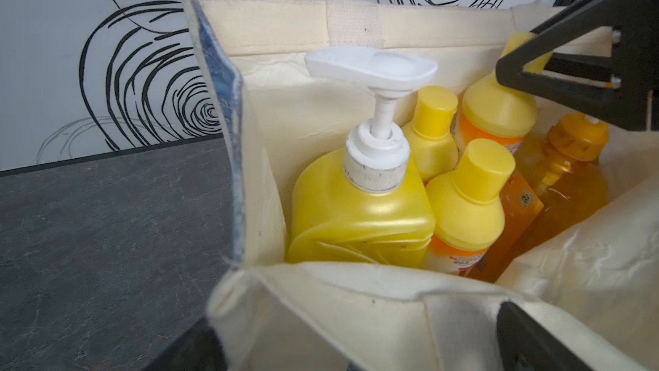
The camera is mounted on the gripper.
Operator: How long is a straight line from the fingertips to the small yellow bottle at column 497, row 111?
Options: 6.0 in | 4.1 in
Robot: 6.0 in
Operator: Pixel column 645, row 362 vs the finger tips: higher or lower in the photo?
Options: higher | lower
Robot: lower
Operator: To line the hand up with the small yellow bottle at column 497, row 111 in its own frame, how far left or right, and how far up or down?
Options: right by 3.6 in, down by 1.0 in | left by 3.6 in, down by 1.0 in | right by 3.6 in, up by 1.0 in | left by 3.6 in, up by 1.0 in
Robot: right by 3.6 in, up by 1.0 in
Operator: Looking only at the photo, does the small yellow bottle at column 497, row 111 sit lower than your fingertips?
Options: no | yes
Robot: no
